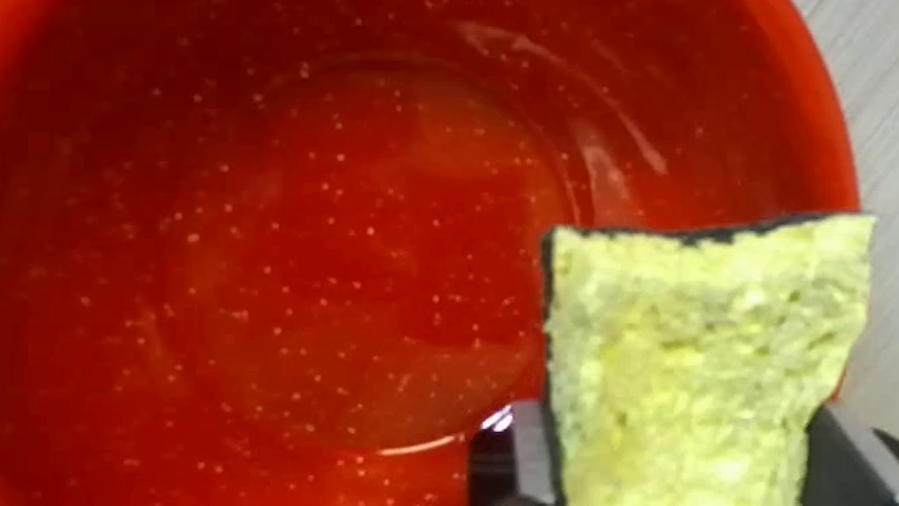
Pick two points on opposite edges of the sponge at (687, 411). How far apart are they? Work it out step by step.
Actual size ≈ 4.4 cm
Opposite edges: (552, 418), (819, 406)
Size in the image = √((819 − 552)² + (418 − 406)²) = 267 px
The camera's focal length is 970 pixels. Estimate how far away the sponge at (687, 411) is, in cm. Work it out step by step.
Depth = focal length × actual size / size in the image = 970 × 4.4 / 267 = 16.0 cm
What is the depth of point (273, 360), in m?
0.217
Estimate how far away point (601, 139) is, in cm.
20.8
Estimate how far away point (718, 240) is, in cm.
15.1
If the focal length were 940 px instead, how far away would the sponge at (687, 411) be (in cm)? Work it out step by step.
Depth = focal length × actual size / size in the image = 940 × 4.4 / 267 = 15.5 cm
